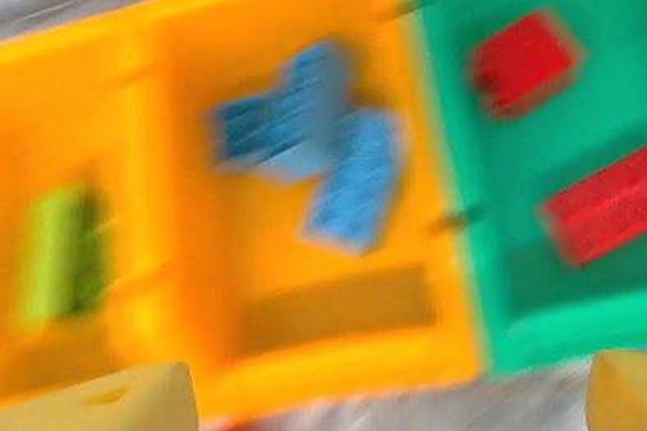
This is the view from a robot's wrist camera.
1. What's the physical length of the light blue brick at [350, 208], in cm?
Approx. 6.6 centimetres.
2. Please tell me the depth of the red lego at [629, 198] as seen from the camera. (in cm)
Approx. 27.8 centimetres.
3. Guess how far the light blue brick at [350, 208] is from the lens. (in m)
Approx. 0.298 metres.
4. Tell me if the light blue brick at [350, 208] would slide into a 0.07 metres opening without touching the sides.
Yes.
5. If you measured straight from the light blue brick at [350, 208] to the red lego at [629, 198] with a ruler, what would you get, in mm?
Approx. 123 millimetres.
